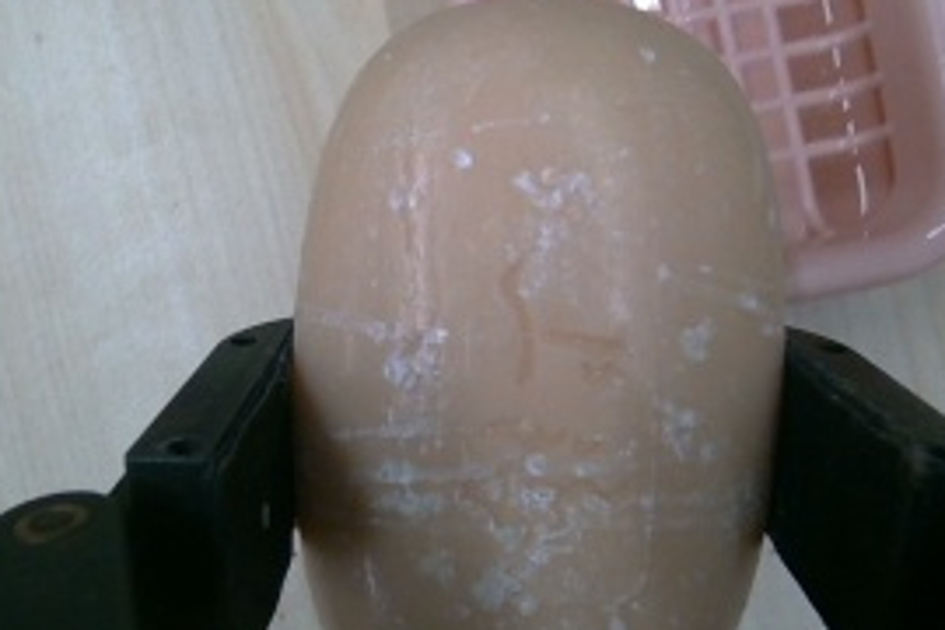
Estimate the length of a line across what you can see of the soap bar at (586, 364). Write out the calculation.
Real span: about 5.1 cm
Edge pixels: (295, 364), (778, 364)
Apparent span = 778 - 295 = 483 px
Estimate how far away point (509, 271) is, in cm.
7.1
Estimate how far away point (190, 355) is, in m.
0.160
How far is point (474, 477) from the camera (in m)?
0.073
